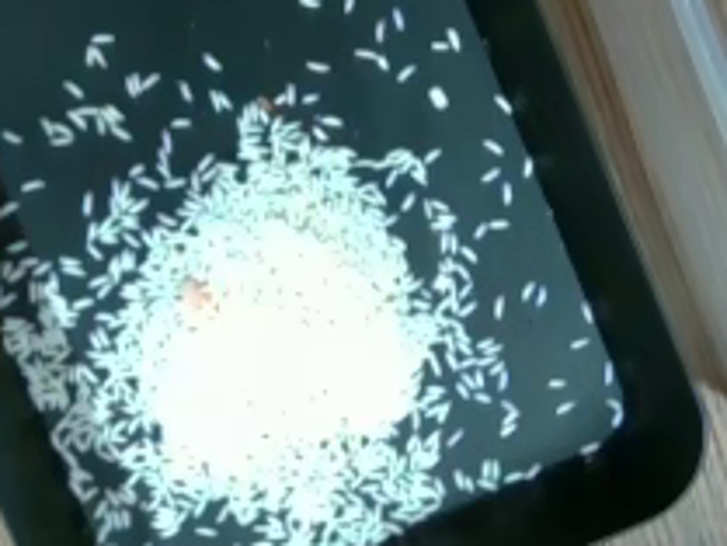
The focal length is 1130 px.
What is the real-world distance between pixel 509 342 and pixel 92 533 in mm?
139

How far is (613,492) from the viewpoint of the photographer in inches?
13.94

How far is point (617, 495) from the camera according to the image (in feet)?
1.16

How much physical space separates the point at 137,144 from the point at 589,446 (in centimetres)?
16.7

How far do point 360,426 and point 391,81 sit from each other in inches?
4.12

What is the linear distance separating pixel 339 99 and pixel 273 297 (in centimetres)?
6.3

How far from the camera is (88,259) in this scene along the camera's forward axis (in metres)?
0.34

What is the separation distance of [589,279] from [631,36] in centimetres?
7.5

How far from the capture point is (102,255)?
1.104ft

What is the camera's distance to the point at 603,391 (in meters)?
0.36

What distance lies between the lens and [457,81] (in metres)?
0.34

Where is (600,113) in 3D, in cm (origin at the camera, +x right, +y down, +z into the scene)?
(7.3, -5.0, 35.2)

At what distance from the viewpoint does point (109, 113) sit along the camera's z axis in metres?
0.33

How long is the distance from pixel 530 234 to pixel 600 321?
0.113ft

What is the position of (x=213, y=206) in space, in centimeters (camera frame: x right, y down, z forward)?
(-4.5, -2.0, 33.8)

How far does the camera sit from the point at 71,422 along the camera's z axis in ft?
1.12

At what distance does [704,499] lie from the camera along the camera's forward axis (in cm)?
36.5

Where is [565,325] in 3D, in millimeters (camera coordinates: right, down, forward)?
(61, 15, 352)
